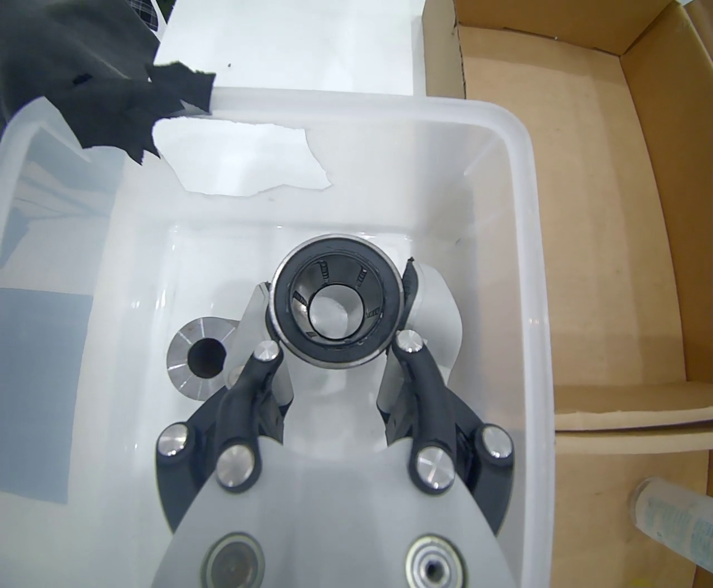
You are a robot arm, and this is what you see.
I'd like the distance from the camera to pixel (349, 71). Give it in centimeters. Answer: The range from the camera to pixel (349, 71) is 21.6cm.
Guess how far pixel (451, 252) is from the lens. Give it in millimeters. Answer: From the viewpoint of this photo, pixel (451, 252) is 138mm away.
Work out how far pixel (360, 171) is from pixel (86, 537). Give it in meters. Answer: The distance from pixel (360, 171) to pixel (86, 537) is 0.275m.
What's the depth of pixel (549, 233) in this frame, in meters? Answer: From the lens, pixel (549, 233) is about 0.189m away.
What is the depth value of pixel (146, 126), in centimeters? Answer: The camera is separated from pixel (146, 126) by 10.1cm.
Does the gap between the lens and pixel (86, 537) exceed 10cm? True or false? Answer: true
